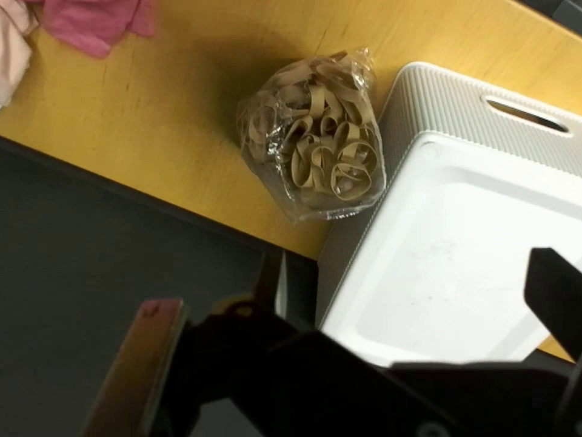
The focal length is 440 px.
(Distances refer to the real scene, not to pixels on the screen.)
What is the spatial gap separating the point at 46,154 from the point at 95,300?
0.812 ft

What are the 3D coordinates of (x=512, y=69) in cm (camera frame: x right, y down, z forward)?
(25.3, -17.0, 48.9)

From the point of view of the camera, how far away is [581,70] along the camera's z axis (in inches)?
18.70

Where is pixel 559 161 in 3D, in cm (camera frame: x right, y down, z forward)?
(26.3, -5.6, 41.5)

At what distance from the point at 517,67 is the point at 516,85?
0.02 meters

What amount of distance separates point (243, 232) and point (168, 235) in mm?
117

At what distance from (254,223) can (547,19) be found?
47.2 cm

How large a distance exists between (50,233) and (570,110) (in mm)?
699

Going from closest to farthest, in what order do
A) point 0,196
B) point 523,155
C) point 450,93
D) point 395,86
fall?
point 523,155
point 450,93
point 395,86
point 0,196

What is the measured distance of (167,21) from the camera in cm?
53.9

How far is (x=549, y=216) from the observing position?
43.4cm

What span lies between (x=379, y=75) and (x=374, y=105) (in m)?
0.04

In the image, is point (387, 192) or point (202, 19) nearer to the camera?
point (387, 192)

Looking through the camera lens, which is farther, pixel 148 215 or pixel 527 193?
pixel 148 215

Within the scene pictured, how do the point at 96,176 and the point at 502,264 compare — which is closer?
the point at 502,264

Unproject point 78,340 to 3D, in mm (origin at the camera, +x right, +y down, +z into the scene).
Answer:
(-257, 149, 566)

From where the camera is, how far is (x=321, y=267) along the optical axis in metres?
0.68

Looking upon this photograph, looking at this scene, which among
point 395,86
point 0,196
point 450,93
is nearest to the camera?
point 450,93

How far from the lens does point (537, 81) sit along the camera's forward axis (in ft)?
1.61

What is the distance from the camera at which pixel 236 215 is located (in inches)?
27.79

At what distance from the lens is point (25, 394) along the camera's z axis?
0.51 metres

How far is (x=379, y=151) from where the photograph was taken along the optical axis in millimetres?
385

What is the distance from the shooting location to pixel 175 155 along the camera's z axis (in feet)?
2.15
